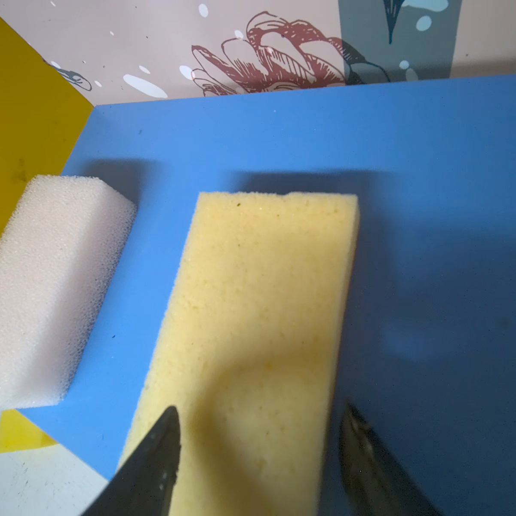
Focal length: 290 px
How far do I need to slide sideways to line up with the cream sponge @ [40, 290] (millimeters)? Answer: Left 109 mm
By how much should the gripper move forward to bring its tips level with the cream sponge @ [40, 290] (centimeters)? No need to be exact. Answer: Approx. 6 cm
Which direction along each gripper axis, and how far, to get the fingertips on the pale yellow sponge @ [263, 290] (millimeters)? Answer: Right 3 mm, up 29 mm, forward 27 mm
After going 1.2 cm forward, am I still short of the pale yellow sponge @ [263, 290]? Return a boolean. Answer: True
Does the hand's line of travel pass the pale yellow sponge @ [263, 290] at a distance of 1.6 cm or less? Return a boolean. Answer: False
